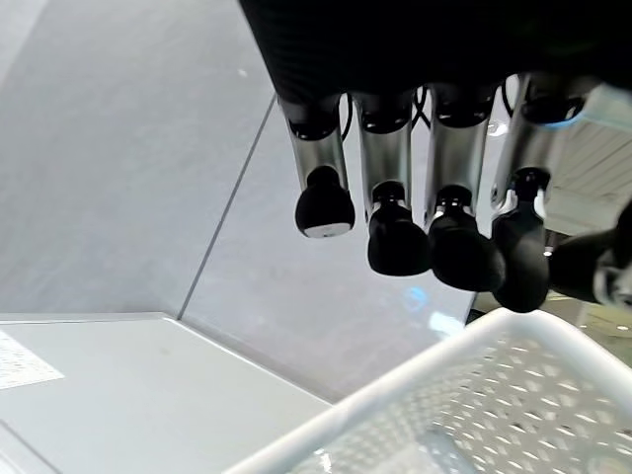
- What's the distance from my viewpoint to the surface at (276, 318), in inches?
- 24.5in
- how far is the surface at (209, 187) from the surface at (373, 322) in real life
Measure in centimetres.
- 44.9cm
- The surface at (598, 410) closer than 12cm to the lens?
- no
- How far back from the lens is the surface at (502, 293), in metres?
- 0.097m
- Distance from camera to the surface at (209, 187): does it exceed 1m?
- no
